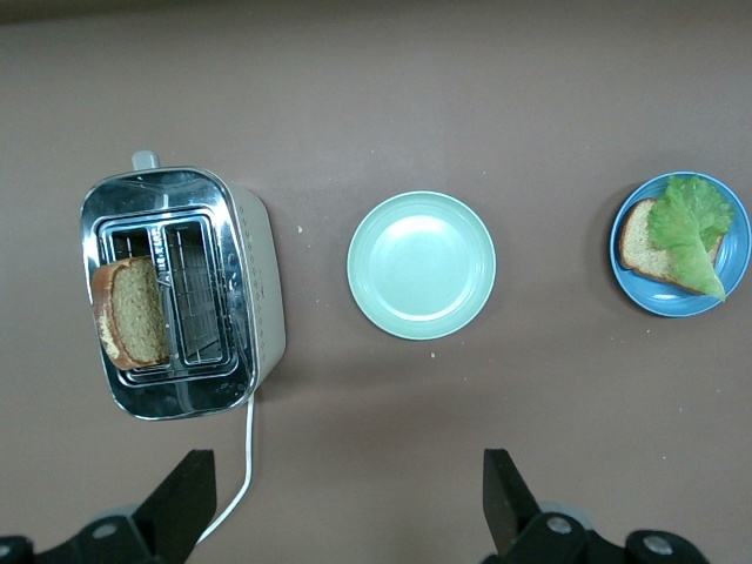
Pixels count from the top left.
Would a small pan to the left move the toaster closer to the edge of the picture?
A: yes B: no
B: no
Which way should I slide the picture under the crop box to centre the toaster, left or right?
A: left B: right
B: right
